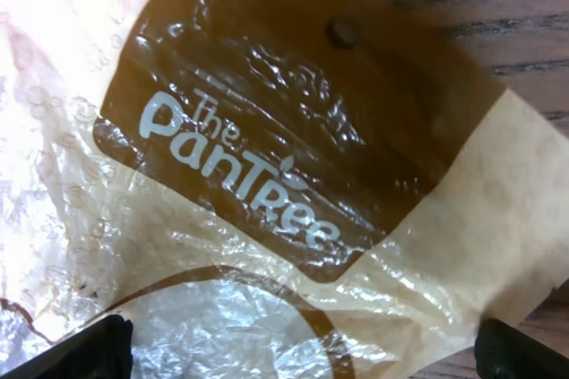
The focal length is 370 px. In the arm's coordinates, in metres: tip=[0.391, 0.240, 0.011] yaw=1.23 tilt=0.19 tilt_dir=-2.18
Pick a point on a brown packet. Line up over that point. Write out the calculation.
Brown packet: at (299, 194)
Going straight down, the gripper lands at: (312, 333)
Error right in the picture ≈ -0.005 m
Error up in the picture ≈ 0.035 m
Picture right, in the arm's axes = (cos(yaw), sin(yaw)) = (cos(1.23), sin(1.23)) = (0.334, 0.942)
Picture up, in the arm's axes = (-sin(yaw), cos(yaw)) = (-0.942, 0.334)
Move = error right × picture right + error up × picture up = -0.005 × (0.334, 0.942) + 0.035 × (-0.942, 0.334) = (-0.035, 0.007) m
New position = tip + move = (0.391, 0.240) + (-0.035, 0.007) = (0.356, 0.247) m
Length of the move = √((-0.035)² + 0.007²) = 0.036 m
Lined up already (within 0.02 m)? 0.036 ≥ 0.02, so no
